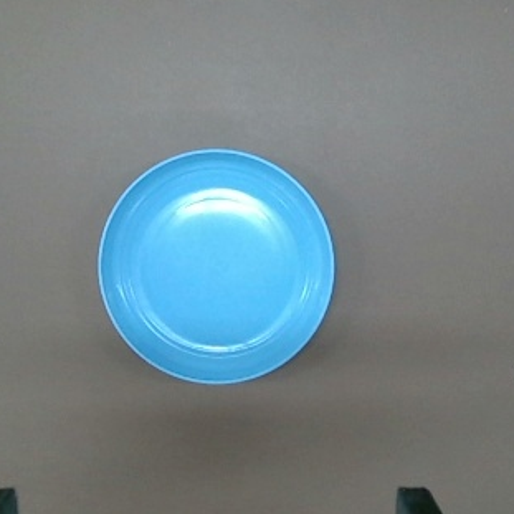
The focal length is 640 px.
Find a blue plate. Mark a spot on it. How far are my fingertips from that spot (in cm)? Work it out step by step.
Where the fingertips would meet: pixel (209, 502), depth ≈ 16.4 cm
Blue plate: pixel (217, 268), depth ≈ 55.4 cm
Ahead = object depth − fingertip depth = 55.4 − 16.4 = 39.0 cm
Right of the fingertips ≈ -1.8 cm
Down from the fingertips ≈ -5.5 cm
Distance = √(ahead² + right² + down²) = √(39.0² + (-1.8)² + (-5.5)²) = 39.4 cm
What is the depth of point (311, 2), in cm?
53.8
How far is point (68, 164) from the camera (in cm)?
55.5
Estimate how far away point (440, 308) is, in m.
0.559
